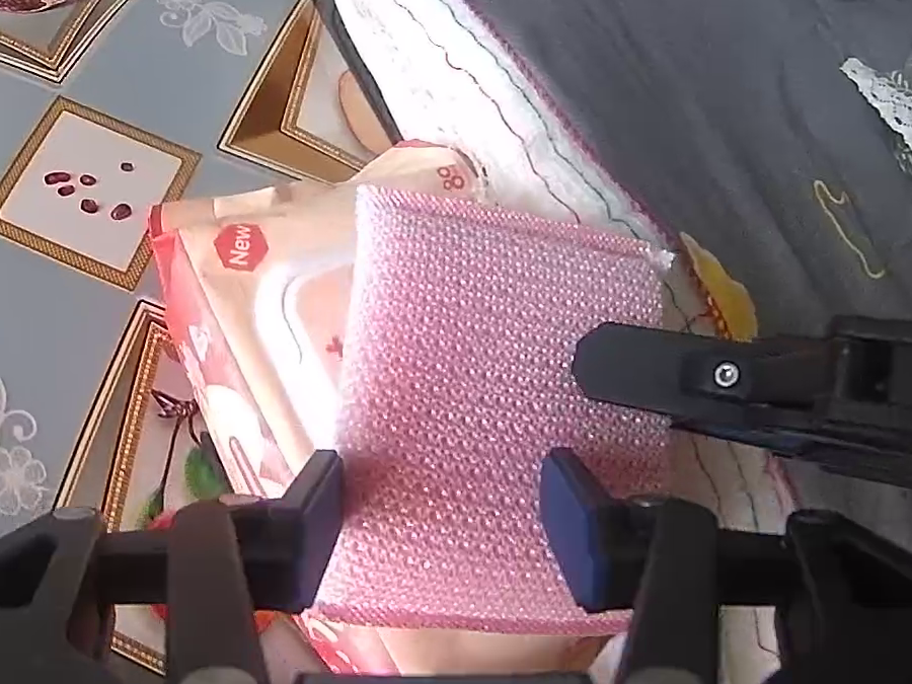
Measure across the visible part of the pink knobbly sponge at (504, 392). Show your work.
Actual size ≈ 9.4 cm
Endpoints: (481, 630), (523, 214)
Size in pixels = sqrt((523 - 481)^2 + (630 - 214)^2) = 418 px
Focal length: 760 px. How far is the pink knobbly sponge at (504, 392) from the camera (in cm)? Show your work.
Distance from the camera = focal length * actual size / size in pixels = 760 * 9.4 / 418 = 17.1 cm
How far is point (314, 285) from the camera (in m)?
0.216
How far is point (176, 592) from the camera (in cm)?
7.5
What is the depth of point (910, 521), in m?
0.269
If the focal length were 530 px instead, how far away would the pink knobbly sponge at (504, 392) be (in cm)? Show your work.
Distance from the camera = focal length * actual size / size in pixels = 530 * 9.4 / 418 = 11.9 cm
